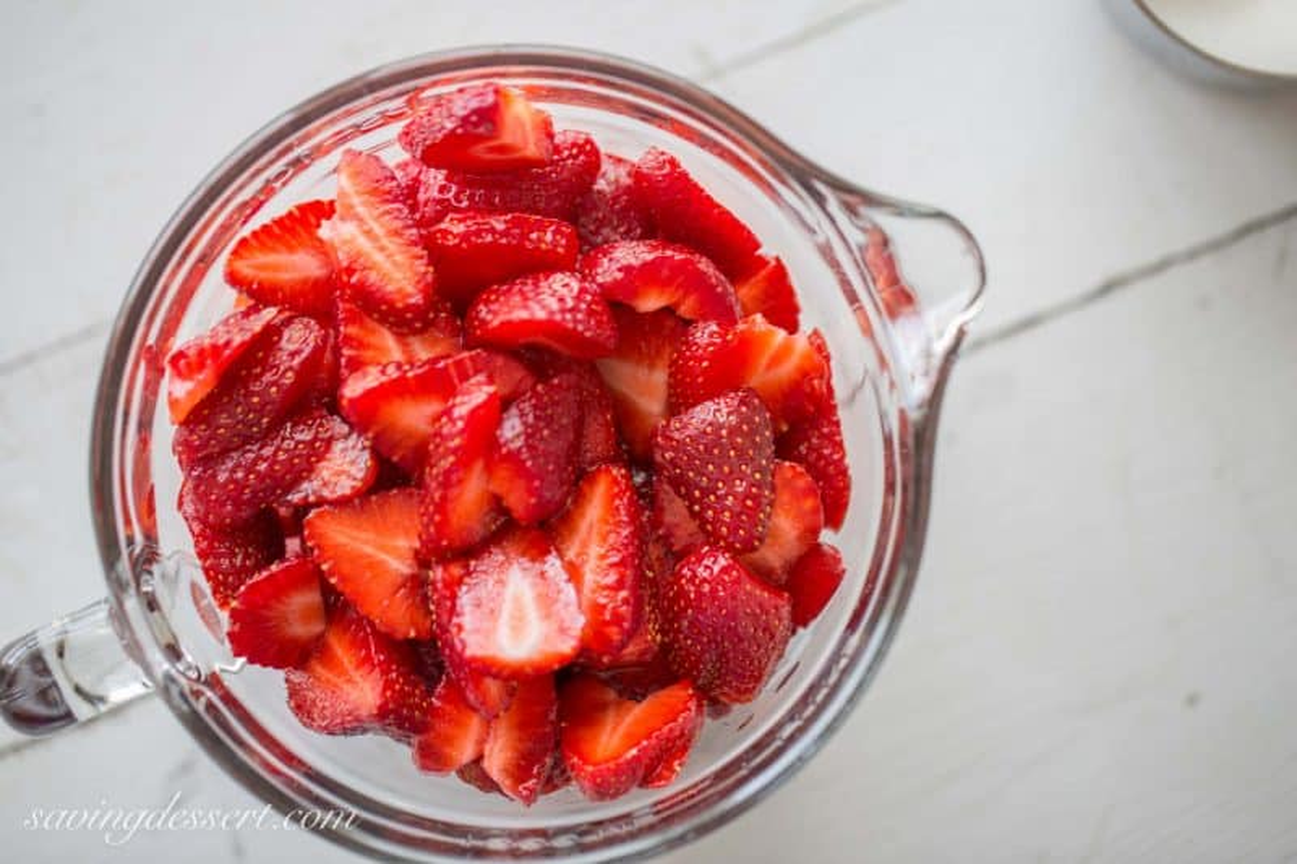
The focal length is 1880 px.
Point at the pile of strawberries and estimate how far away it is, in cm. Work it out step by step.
Position in the image: (513, 454)
Edges: (338, 167), (693, 741)
Span in pixels = √((693 − 338)² + (741 − 167)²) = 675 px
Physical span ≈ 15.1 cm
Distance = focal length × physical span / span in pixels = 1880 × 15.1 / 675 = 42.1 cm
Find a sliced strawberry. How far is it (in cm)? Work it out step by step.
Position in the image: (419, 399)
Edges: (352, 423), (521, 363)
Span in pixels = √((521 − 352)² + (423 − 363)²) = 179 px
Physical span ≈ 3.9 cm
Distance = focal length × physical span / span in pixels = 1880 × 3.9 / 179 = 41.0 cm
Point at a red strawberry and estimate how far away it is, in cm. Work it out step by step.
Position in the image: (822, 448)
Edges: (811, 333), (832, 529)
Span in pixels = √((832 − 811)² + (529 − 333)²) = 197 px
Physical span ≈ 4.7 cm
Distance = focal length × physical span / span in pixels = 1880 × 4.7 / 197 = 44.9 cm
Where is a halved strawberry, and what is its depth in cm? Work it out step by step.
Position in the image: (513, 185)
Edges: (415, 205), (599, 166)
Span in pixels = √((599 − 415)² + (205 − 166)²) = 188 px
Physical span ≈ 4.3 cm
Distance = focal length × physical span / span in pixels = 1880 × 4.3 / 188 = 43.0 cm
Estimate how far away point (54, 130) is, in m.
0.527
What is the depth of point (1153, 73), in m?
0.549
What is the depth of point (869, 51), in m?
0.537
